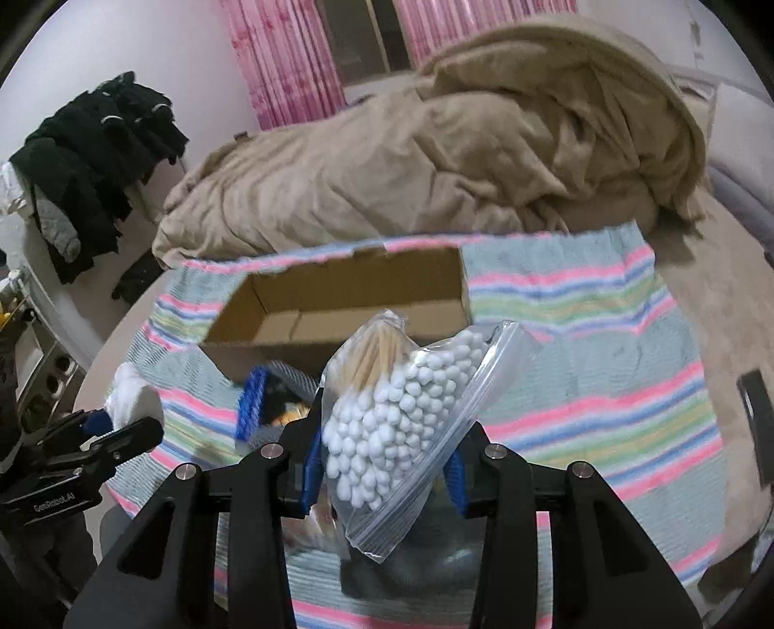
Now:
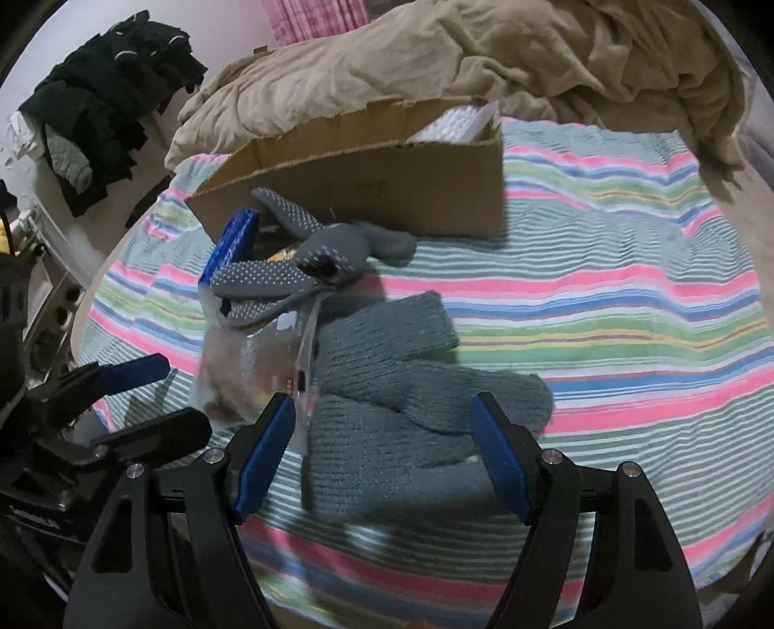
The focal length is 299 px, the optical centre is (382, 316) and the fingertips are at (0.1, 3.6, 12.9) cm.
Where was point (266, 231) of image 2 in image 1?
[278, 388]
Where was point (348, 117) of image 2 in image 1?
[336, 262]
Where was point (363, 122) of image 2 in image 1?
[350, 269]
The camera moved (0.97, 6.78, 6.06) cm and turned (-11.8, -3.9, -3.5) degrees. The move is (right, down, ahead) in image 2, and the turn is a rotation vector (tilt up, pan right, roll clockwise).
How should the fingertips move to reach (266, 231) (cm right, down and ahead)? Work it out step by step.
Match in image 1: (278, 388)
Lens distortion: too large to triangulate
Estimated depth: about 20.1 cm
Right of the camera: about -8.5 cm
Down from the camera: about -6.3 cm
Offset = (right, down, depth) - fingertips = (-8.5, -6.3, 20.1) - (0.1, 3.6, 12.9) = (-8.6, -9.9, 7.2) cm
Is that point where the fingertips would close? no
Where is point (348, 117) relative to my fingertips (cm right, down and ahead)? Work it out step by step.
Match in image 1: (336, 262)
Lens distortion: too large to triangulate
Estimated depth: about 23.8 cm
Right of the camera: about -3.3 cm
Down from the camera: about -19.1 cm
Offset = (right, down, depth) - fingertips = (-3.3, -19.1, 23.8) - (0.1, 3.6, 12.9) = (-3.4, -22.7, 10.9) cm
Is that point where the fingertips would close? no
